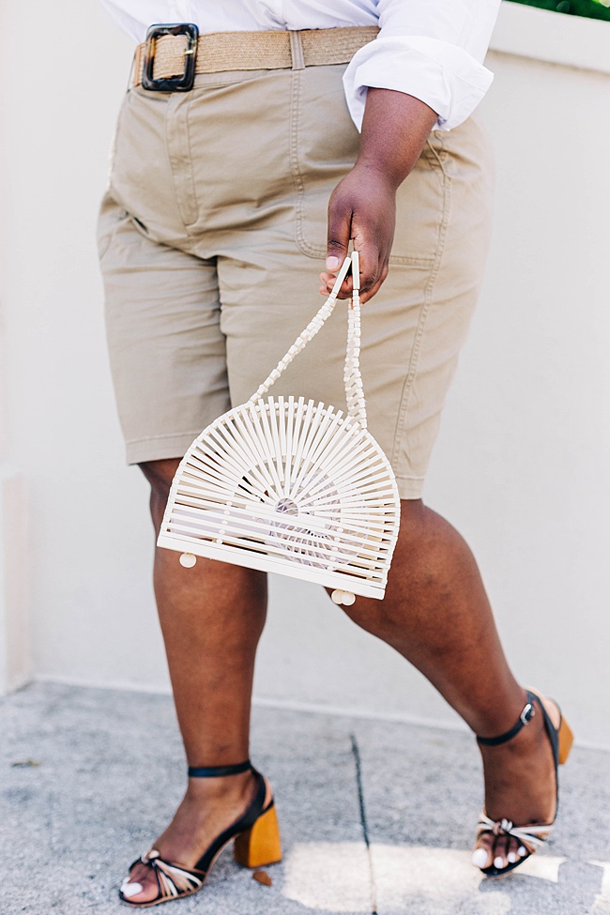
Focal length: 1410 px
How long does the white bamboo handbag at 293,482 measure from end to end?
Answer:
around 0.3m
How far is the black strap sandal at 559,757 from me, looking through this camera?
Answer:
Around 2.0m.
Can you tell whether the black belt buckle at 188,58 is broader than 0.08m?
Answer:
No.
